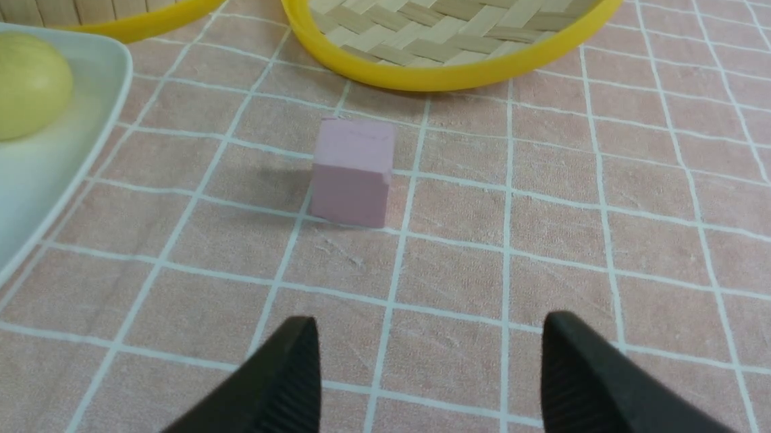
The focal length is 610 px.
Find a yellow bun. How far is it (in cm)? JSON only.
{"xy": [13, 84], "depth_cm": 26.9}
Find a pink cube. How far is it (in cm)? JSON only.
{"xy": [354, 170], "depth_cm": 26.0}
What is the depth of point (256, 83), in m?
0.35
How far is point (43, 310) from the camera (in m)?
0.24
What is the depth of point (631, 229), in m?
0.30
